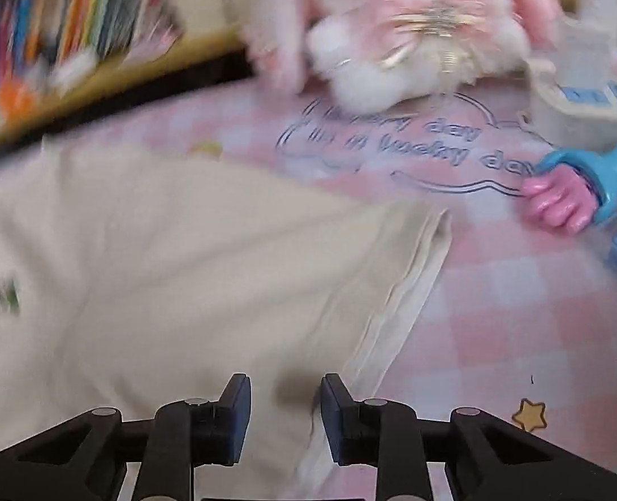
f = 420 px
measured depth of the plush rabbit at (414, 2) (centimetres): 22.3
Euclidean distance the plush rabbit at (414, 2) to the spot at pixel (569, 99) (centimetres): 10.9
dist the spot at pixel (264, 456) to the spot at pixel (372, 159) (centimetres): 17.8
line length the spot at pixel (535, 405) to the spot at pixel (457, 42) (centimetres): 21.1
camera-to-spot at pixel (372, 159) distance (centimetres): 25.2
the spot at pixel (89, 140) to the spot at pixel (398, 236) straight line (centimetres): 32.4
